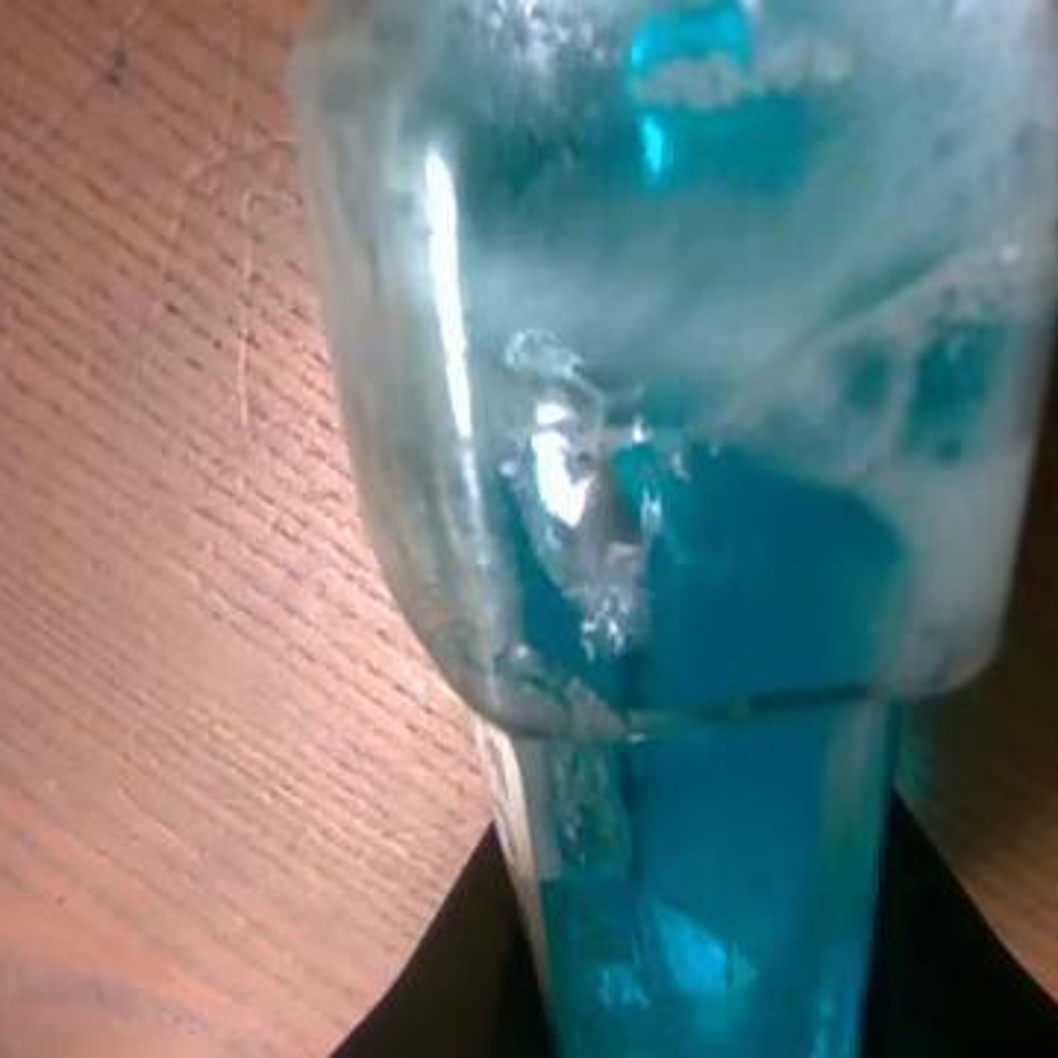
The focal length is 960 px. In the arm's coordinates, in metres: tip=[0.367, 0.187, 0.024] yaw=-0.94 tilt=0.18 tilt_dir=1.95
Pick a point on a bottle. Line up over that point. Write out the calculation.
Bottle: pixel (695, 218)
Spot straight below the gripper: (717, 684)
Gap right in the image ≈ 0.004 m
Gap up in the image ≈ 0.064 m
Image right, in the arm's axes = (cos(yaw), sin(yaw)) = (cos(-0.94), sin(-0.94)) = (0.590, -0.808)
Image up, in the arm's axes = (-sin(yaw), cos(yaw)) = (0.808, 0.590)
Move = gap right * image right + gap up * image up = 0.004 * (0.590, -0.808) + 0.064 * (0.808, 0.590) = (0.054, 0.035) m
Target = tip + move = (0.367, 0.187) + (0.054, 0.035) = (0.421, 0.222) m
Length of the move = sqrt(0.054^2 + 0.035^2) = 0.064 m
Lined up already (within 0.02 m)? 0.064 >= 0.02, so no
